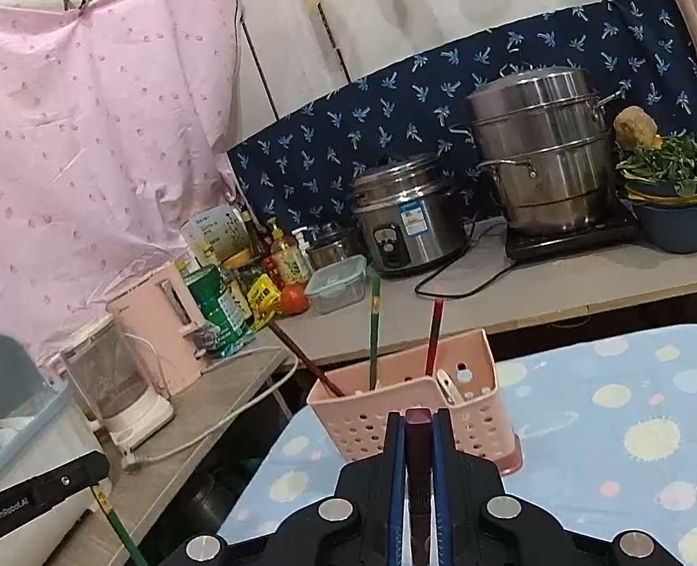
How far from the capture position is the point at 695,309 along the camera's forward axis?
1.873 feet

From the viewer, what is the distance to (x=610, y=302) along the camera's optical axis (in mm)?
560

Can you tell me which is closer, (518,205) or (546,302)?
(546,302)

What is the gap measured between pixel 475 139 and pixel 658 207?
39.9cm

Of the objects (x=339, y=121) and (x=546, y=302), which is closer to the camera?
(x=546, y=302)

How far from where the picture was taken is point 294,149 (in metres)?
1.307

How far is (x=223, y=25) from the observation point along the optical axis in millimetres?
1239

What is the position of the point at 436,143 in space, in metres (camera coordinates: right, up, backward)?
(0.236, 0.395, -1.142)

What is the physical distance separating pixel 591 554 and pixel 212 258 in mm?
1163

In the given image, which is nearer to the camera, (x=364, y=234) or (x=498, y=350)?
(x=498, y=350)

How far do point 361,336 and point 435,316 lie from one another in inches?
18.52

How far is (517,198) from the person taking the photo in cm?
78.6

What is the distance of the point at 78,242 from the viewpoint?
0.855 m

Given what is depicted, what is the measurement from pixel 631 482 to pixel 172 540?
802mm

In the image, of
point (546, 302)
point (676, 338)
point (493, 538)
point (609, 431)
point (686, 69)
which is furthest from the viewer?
point (686, 69)

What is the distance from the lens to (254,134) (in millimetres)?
1334

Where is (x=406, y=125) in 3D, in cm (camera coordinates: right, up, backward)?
(15.0, 45.0, -114.9)

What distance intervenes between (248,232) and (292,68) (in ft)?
1.877

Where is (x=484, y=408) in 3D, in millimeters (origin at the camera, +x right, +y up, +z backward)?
(127, -118, -376)

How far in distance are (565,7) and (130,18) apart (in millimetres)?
1277

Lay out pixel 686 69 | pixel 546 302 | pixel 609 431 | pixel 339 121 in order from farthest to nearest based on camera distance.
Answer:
1. pixel 339 121
2. pixel 686 69
3. pixel 546 302
4. pixel 609 431

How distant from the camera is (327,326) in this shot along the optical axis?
93.1 centimetres

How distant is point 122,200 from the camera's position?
3.288ft
